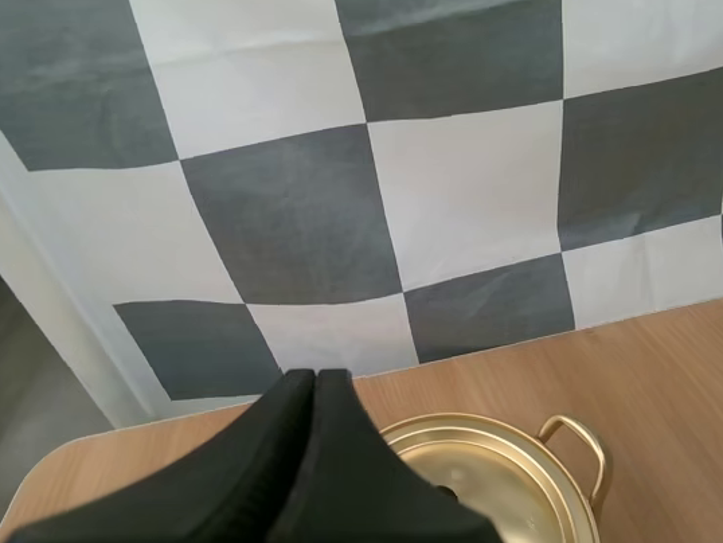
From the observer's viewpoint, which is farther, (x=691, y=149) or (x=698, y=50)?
(x=691, y=149)

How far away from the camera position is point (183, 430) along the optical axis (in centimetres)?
51.2

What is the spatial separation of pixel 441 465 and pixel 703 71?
1.165 ft

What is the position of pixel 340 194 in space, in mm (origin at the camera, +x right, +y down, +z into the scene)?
(-18, -68, 457)

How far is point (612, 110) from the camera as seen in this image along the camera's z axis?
1.337 ft

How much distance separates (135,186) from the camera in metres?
0.444

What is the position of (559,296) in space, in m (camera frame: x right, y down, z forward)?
(0.192, 0.024, 0.501)

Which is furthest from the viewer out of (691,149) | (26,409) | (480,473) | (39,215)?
(26,409)

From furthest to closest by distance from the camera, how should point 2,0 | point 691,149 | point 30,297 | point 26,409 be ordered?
1. point 26,409
2. point 30,297
3. point 691,149
4. point 2,0

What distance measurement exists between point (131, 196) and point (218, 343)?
18.9 centimetres

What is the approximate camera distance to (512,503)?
32.5 cm

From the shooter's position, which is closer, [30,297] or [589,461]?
[589,461]

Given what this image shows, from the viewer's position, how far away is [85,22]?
1.255 ft

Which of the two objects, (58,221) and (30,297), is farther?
(30,297)

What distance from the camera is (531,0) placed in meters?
0.363

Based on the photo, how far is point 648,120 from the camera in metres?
0.414

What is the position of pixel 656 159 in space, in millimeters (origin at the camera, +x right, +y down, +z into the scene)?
(256, -98, 442)

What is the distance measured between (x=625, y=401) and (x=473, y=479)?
0.175m

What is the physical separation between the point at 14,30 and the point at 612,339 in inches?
22.00

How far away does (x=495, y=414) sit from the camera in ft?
1.485

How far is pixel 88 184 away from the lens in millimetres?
451

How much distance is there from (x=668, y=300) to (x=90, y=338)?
598 millimetres

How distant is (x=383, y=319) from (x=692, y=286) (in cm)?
30.5
